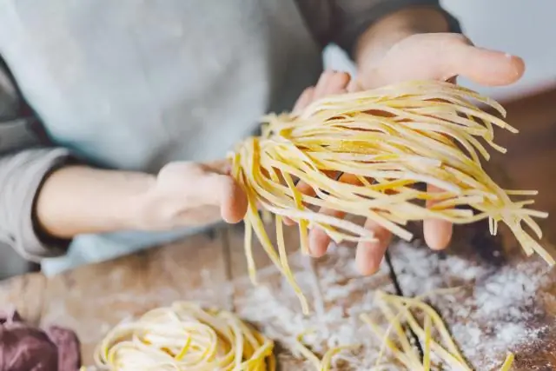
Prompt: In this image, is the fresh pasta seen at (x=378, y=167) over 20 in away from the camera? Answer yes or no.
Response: Yes

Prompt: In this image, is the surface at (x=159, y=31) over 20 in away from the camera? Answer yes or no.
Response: Yes

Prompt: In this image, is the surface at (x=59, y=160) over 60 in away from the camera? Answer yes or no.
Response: No

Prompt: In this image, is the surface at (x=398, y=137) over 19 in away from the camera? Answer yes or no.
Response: Yes

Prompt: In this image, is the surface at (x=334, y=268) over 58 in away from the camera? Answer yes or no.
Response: No

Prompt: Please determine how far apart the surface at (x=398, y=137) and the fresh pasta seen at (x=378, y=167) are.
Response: Just about 0.033 m.

